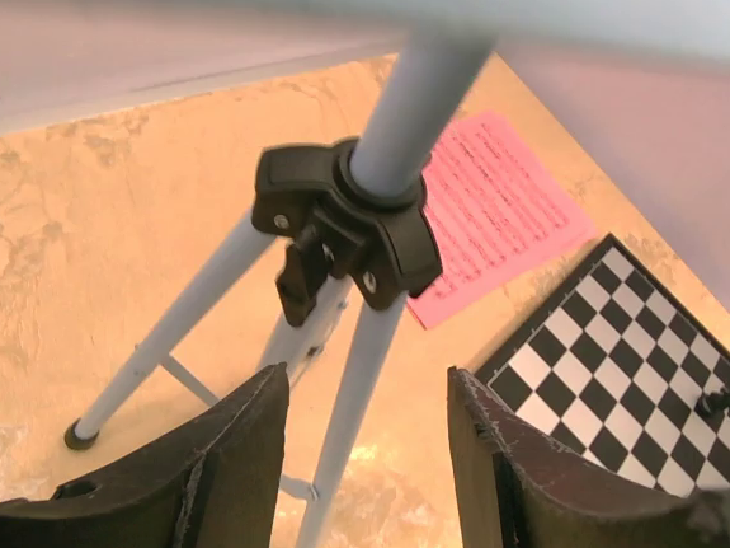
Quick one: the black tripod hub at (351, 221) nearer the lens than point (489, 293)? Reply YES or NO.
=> YES.
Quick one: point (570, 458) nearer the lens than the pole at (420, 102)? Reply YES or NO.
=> YES.
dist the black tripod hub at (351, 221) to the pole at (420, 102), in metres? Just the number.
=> 0.038
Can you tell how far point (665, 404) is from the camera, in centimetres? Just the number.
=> 55.2
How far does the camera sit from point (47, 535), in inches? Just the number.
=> 1.8
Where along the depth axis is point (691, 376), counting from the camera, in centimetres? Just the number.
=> 58.5
